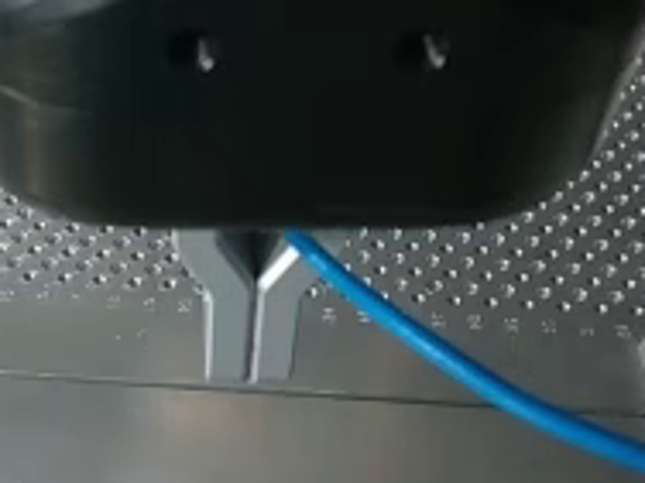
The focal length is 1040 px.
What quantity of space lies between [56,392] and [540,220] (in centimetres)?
30.9

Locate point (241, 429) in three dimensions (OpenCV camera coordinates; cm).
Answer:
(-4.0, 9.5, 52.0)

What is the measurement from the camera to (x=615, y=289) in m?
0.621

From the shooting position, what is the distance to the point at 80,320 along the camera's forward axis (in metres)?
0.555

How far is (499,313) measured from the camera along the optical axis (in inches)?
23.52

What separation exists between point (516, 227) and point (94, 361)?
0.267 meters

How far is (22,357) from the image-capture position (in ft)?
1.746

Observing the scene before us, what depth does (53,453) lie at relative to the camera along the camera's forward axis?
494 mm

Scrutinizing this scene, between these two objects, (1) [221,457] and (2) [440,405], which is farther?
(2) [440,405]

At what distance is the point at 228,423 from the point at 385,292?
130mm

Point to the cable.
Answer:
(536, 409)

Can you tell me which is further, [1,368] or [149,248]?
[149,248]

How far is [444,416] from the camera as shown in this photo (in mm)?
544

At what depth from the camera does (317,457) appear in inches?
20.29

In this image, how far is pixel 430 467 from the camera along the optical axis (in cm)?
52.0

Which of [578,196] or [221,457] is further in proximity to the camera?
[578,196]

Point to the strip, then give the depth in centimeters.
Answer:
(1, 416), 50.6 centimeters

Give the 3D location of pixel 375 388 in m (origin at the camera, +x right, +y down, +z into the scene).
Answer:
(0.028, 0.077, 0.549)

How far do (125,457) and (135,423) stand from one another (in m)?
0.021
